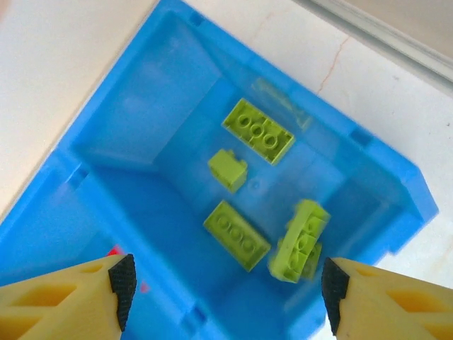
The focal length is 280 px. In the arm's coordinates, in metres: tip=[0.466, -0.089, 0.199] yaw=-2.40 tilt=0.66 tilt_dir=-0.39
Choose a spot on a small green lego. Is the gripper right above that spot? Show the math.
Small green lego: at (228, 227)
Where the gripper would land: (282, 232)
Offset right in the picture ≈ -0.055 m
Offset up in the picture ≈ 0.000 m
Picture right, in the arm's axes = (cos(yaw), sin(yaw)) = (cos(-2.40), sin(-2.40)) = (-0.737, -0.675)
Picture up, in the arm's axes = (-sin(yaw), cos(yaw)) = (0.675, -0.737)
Move = offset right × picture right + offset up × picture up = -0.055 × (-0.737, -0.675) + 0.000 × (0.675, -0.737) = (0.041, 0.037) m
Target = tip + move = (0.466, -0.089) + (0.041, 0.037) = (0.507, -0.052) m
Distance to move = √(0.041² + 0.037²) = 0.055 m
Lined up (within 0.02 m)? 0.055 ≥ 0.02, so no
